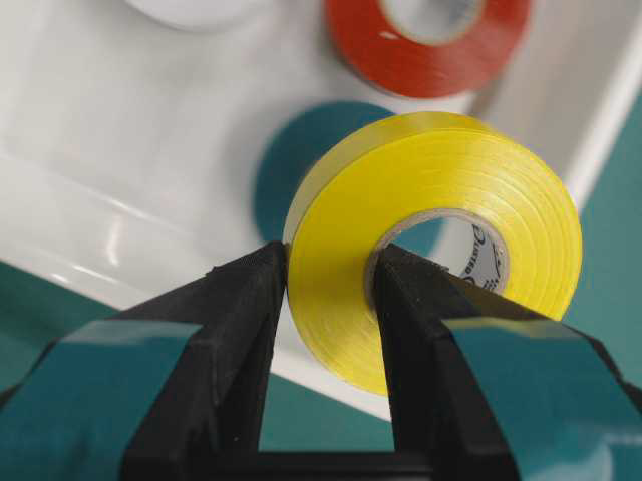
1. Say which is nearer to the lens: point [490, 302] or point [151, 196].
point [490, 302]
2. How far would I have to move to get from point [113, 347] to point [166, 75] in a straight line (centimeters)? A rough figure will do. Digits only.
18
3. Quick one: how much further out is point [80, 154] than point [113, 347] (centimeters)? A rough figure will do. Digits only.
16
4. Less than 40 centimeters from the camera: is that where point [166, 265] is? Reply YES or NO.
YES.
